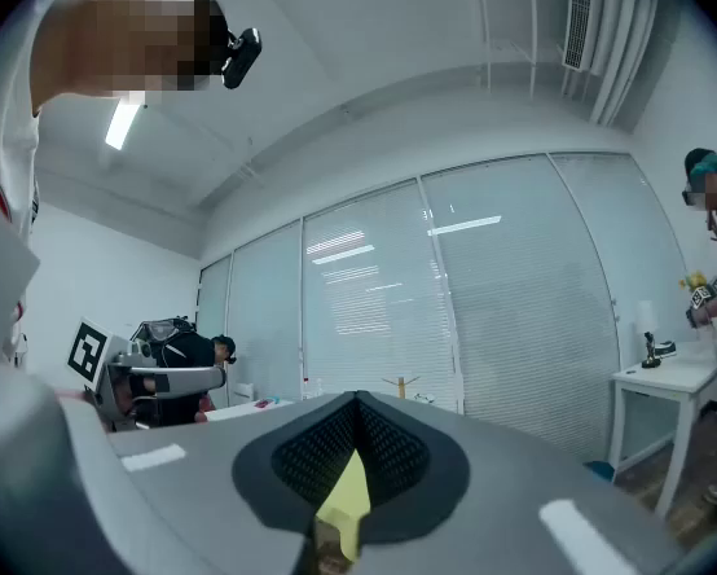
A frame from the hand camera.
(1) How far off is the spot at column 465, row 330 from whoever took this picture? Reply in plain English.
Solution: The spot at column 465, row 330 appears at a camera distance of 102.7 cm.
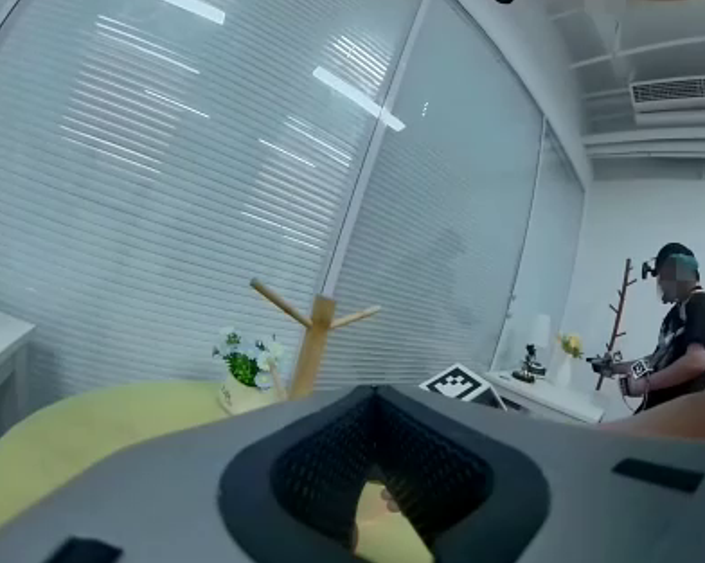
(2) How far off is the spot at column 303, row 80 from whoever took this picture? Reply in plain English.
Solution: The spot at column 303, row 80 appears at a camera distance of 62.6 cm.
